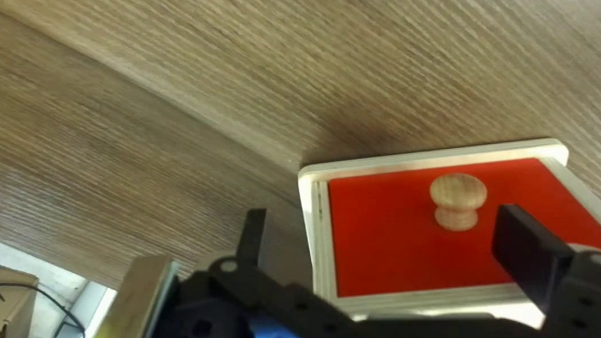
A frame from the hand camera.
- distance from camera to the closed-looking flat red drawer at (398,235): 0.194 meters.
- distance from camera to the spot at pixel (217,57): 0.222 meters.
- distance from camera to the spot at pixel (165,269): 0.109 meters.
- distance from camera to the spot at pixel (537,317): 0.158 meters.
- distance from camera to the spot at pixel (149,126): 0.246 meters.
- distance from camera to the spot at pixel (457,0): 0.201 meters.
